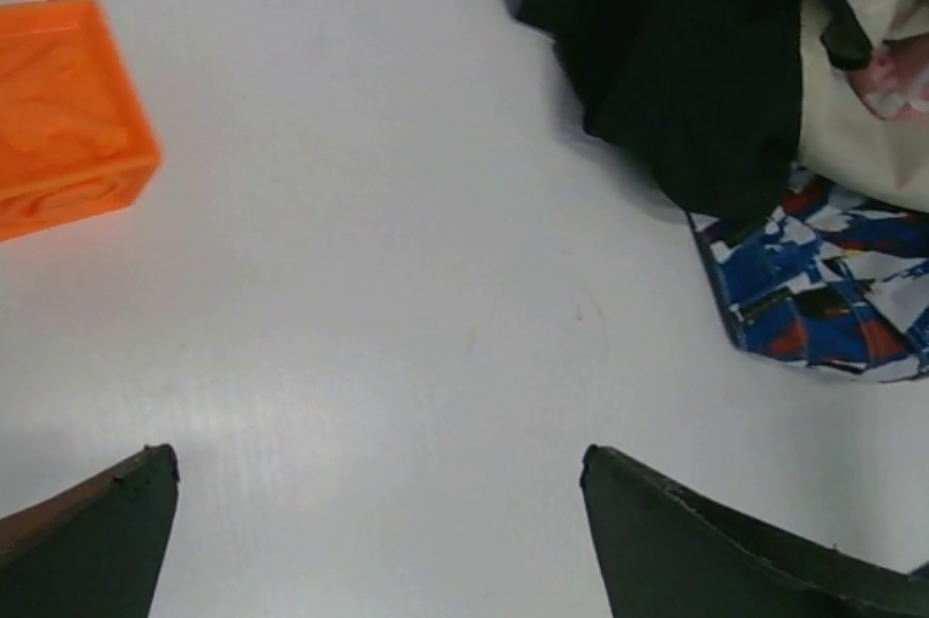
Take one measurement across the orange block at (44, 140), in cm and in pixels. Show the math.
Physical size ~ 6.8 cm
Edge pixels: (7, 4), (67, 224)
Size in pixels = sqrt((67 - 7)**2 + (224 - 4)**2) = 228 px
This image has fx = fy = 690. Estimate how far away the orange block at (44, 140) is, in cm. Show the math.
Depth = focal length * physical size / size in pixels = 690 * 6.8 / 228 = 20.6 cm
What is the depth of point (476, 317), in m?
0.336
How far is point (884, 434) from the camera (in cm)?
53.8
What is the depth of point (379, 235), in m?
0.312
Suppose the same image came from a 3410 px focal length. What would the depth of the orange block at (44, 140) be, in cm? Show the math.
Depth = focal length * physical size / size in pixels = 3410 * 6.8 / 228 = 101.7 cm
